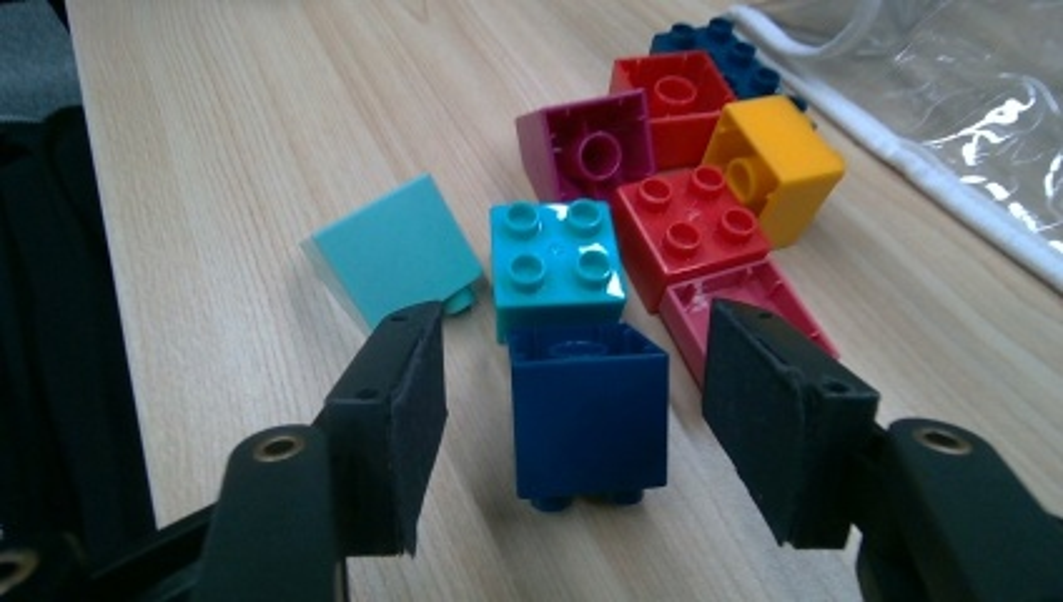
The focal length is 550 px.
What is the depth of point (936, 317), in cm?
15.5
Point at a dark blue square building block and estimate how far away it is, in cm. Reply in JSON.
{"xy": [750, 79], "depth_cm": 19.2}
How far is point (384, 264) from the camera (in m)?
0.129
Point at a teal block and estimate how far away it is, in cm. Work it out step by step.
Location: (392, 259)
Endpoints: (339, 298), (460, 232)
Size in the image = sqrt((460 - 339)^2 + (298 - 232)^2) = 138 px
Physical size: about 3.3 cm
Distance = focal length * physical size / size in the image = 550 * 3.3 / 138 = 13.2 cm
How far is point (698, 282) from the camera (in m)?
0.140
